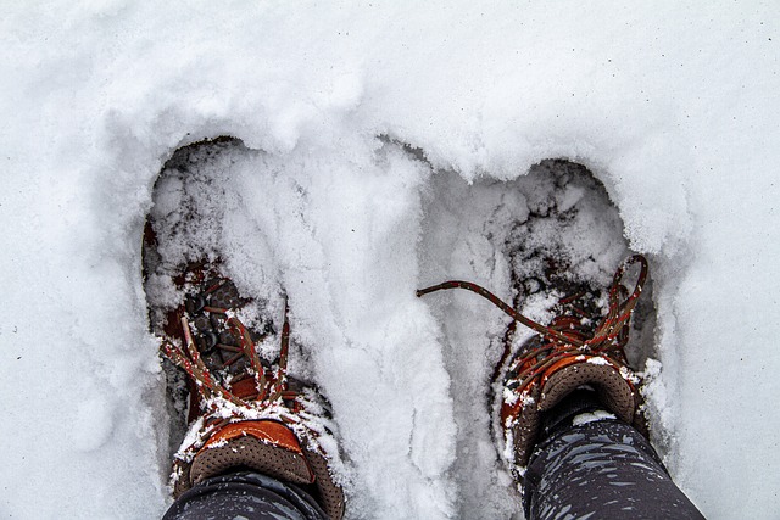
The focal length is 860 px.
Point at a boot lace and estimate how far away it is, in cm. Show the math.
Location: (568, 328)
Edge pixels: (419, 296), (629, 318)
Size in the image = sqrt((629 - 419)^2 + (318 - 296)^2) = 211 px
Physical size: about 17.5 cm
Distance = focal length * physical size / size in the image = 860 * 17.5 / 211 = 71.3 cm
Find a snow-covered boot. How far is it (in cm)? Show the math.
Location: (567, 357)
Edge pixels: (503, 442), (645, 260)
Size in the image = sqrt((645 - 503)^2 + (442 - 260)^2) = 231 px
Physical size: about 18.7 cm
Distance = focal length * physical size / size in the image = 860 * 18.7 / 231 = 69.6 cm
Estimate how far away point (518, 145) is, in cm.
67.0
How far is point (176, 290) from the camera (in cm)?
72.7
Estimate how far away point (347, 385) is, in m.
0.696
